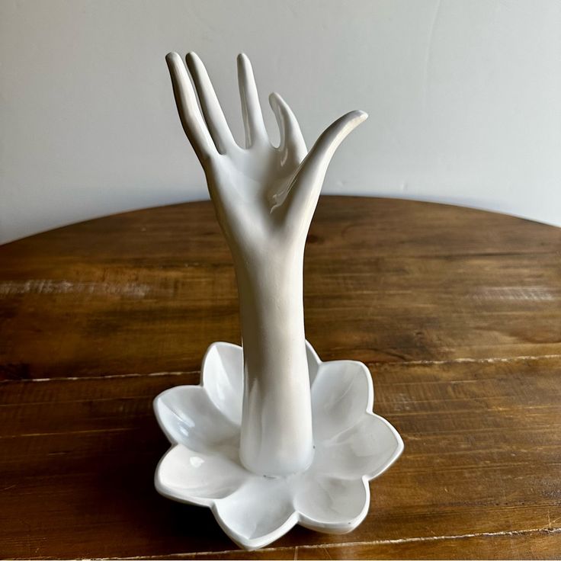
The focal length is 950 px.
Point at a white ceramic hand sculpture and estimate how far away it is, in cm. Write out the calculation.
Position in the image: (264, 251)
Edge pixels: (239, 56), (288, 473)
Span in pixels = √((288 − 239)² + (473 − 56)²) = 420 px
Actual span ≈ 23.1 cm
Depth = focal length × actual span ÷ span in pixels = 950 × 23.1 ÷ 420 = 52.2 cm
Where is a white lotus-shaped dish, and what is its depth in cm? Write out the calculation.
Position in the image: (261, 495)
Edge pixels: (170, 449), (396, 456)
Span in pixels = √((396 − 170)² + (456 − 449)²) = 226 px
Actual span ≈ 13.6 cm
Depth = focal length × actual span ÷ span in pixels = 950 × 13.6 ÷ 226 = 57.2 cm
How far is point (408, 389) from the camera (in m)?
0.656
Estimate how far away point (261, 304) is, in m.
0.521
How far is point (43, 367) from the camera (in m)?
0.681
